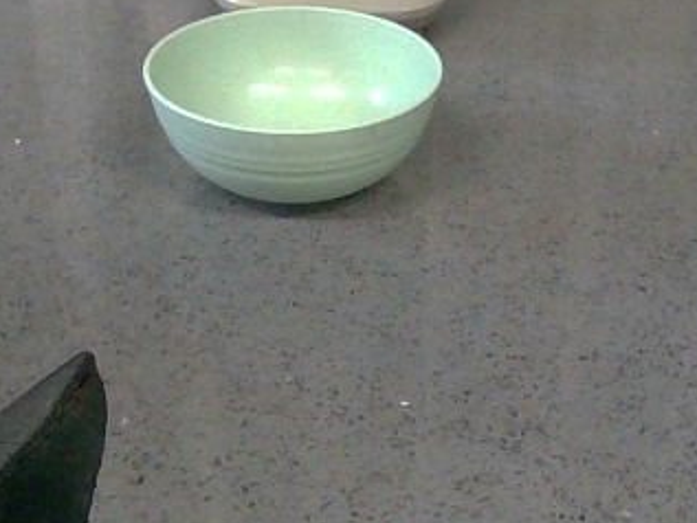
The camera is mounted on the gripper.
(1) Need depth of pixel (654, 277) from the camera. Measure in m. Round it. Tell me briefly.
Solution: Pixel (654, 277) has a depth from the camera of 0.37 m.
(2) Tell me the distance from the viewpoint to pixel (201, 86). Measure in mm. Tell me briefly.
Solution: The depth of pixel (201, 86) is 430 mm.
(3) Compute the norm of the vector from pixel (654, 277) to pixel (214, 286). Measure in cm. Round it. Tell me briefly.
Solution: Taking depth into account, pixel (654, 277) and pixel (214, 286) are 18 cm apart.
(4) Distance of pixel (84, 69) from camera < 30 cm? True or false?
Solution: False
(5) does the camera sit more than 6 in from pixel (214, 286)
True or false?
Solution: True
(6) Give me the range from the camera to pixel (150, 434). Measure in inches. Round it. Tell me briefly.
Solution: Pixel (150, 434) appears at a camera distance of 11 in.
